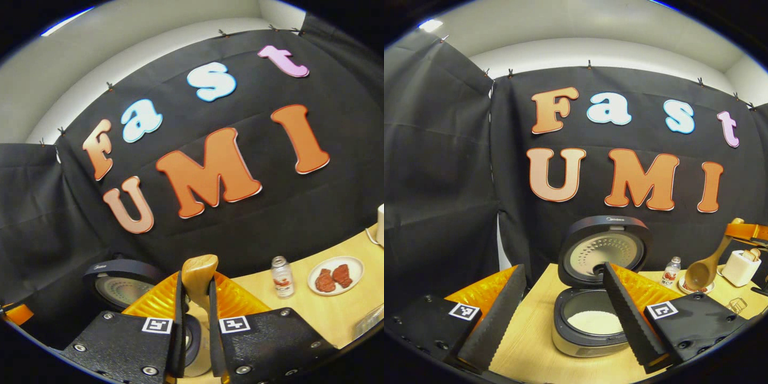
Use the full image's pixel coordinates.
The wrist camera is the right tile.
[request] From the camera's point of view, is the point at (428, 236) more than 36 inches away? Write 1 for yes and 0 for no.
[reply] 0
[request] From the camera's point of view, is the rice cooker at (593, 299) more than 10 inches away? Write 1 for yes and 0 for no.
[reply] 1
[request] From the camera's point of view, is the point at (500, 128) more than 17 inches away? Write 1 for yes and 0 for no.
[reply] 1
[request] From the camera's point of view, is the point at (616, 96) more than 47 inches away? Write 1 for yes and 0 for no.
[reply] 0
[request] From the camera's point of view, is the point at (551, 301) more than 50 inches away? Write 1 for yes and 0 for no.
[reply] 0
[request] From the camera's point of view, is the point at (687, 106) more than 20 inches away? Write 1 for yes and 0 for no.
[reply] 1
